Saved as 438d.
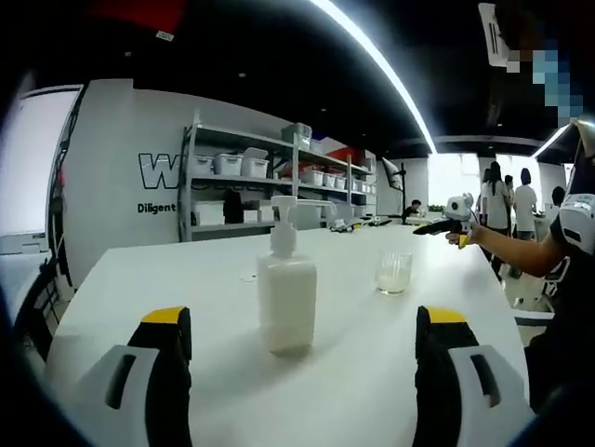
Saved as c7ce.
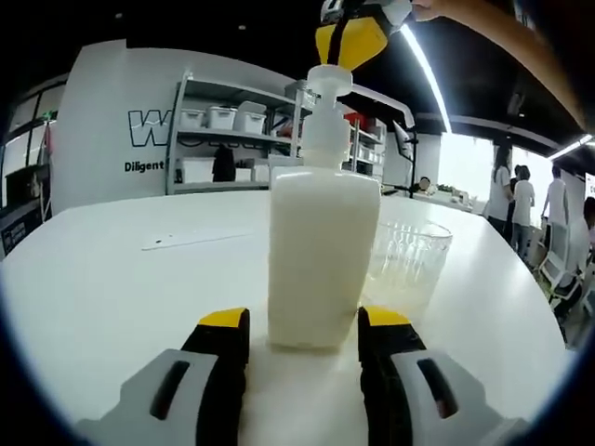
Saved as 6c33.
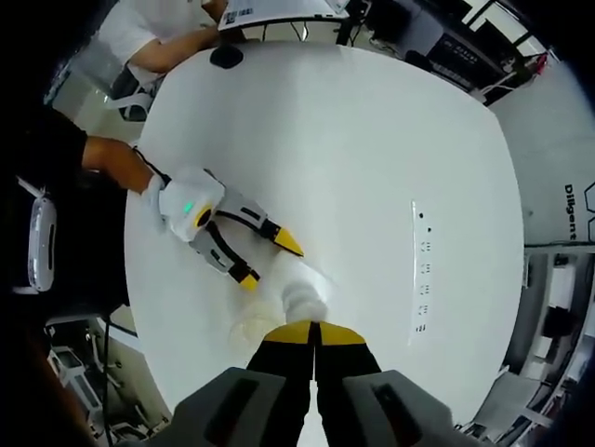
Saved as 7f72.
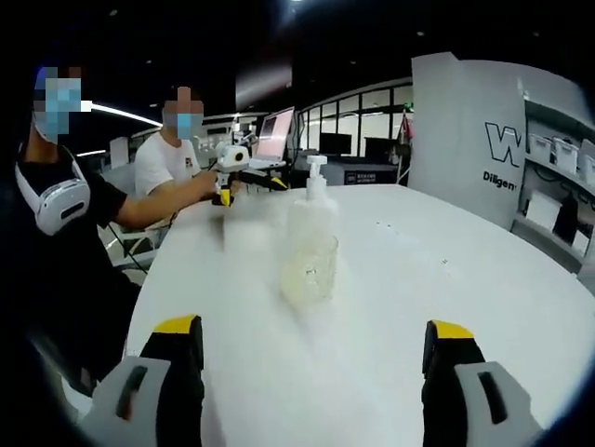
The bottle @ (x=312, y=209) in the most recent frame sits 30 cm from the camera.
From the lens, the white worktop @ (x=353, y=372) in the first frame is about 16 cm away.
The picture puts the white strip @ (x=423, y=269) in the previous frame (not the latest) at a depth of 32 cm.
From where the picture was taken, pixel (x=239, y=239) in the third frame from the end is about 32 cm away.
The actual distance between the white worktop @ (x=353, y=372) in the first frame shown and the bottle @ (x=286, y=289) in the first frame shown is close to 12 cm.
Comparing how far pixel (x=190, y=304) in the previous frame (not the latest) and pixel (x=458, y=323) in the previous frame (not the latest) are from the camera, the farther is pixel (x=458, y=323) in the previous frame (not the latest).
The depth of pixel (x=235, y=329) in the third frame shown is 27 cm.
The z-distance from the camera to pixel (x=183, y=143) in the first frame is 206 cm.
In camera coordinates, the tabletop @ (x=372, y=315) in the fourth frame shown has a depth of 23 cm.
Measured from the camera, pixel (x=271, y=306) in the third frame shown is 28 cm away.
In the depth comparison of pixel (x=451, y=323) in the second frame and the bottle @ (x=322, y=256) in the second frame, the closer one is the bottle @ (x=322, y=256) in the second frame.
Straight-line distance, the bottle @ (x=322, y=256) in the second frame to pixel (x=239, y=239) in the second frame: 25 cm.
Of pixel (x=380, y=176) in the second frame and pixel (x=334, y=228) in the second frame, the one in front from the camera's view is pixel (x=334, y=228) in the second frame.
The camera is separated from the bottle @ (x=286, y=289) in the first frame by 20 cm.
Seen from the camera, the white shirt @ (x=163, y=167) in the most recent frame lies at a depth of 61 cm.
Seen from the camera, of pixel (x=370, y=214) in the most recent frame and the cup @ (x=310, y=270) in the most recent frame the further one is pixel (x=370, y=214) in the most recent frame.
